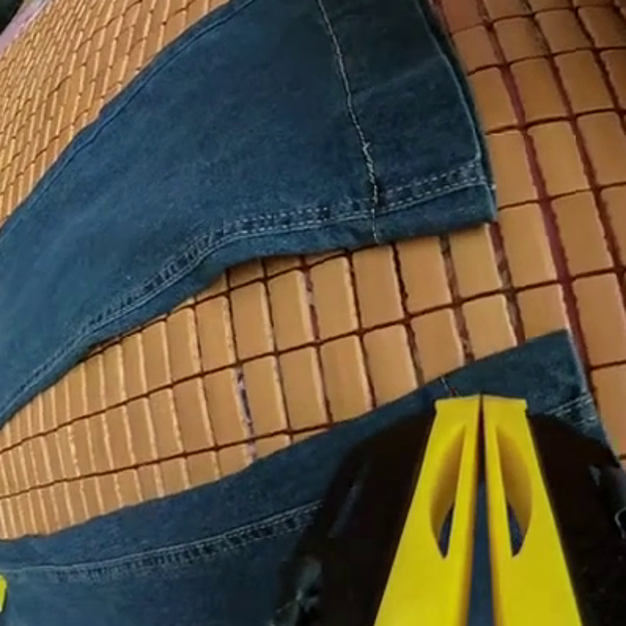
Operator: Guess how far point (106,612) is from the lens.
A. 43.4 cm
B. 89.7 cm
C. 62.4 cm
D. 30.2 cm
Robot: D
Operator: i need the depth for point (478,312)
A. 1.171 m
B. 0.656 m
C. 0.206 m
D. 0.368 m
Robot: C
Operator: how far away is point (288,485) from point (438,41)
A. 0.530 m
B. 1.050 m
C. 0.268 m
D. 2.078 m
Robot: C
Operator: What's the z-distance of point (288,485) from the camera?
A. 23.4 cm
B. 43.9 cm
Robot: A
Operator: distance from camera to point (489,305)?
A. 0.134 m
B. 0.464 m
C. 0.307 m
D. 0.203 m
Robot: D
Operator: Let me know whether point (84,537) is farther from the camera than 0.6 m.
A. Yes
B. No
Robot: B
